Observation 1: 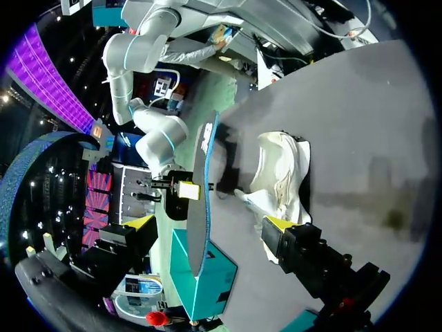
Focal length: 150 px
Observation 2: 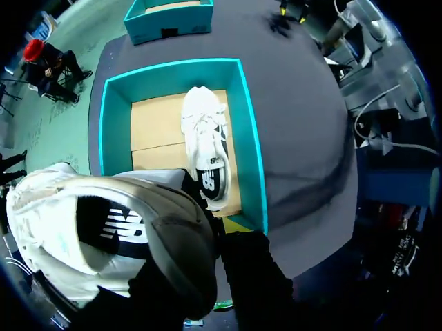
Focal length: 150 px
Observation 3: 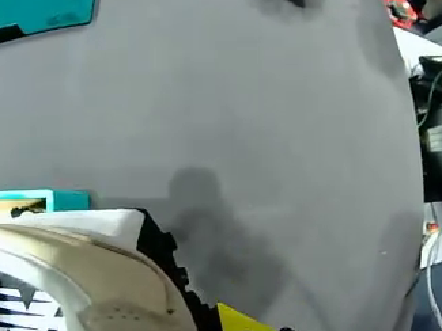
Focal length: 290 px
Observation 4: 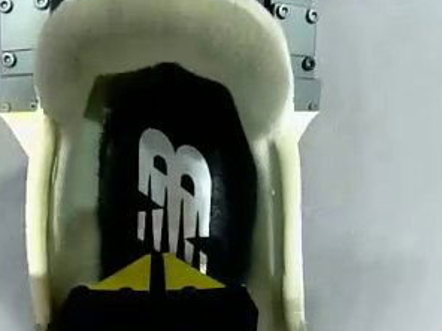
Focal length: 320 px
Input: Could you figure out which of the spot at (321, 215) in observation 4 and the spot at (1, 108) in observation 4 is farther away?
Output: The spot at (321, 215) in observation 4.
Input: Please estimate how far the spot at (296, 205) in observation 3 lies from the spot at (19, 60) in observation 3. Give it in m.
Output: Approx. 0.52 meters.
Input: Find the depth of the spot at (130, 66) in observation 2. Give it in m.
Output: Approx. 0.35 meters.
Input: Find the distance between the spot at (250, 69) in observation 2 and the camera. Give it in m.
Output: Approx. 0.40 meters.
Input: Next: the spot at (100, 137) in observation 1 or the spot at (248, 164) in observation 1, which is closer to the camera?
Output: The spot at (248, 164) in observation 1.
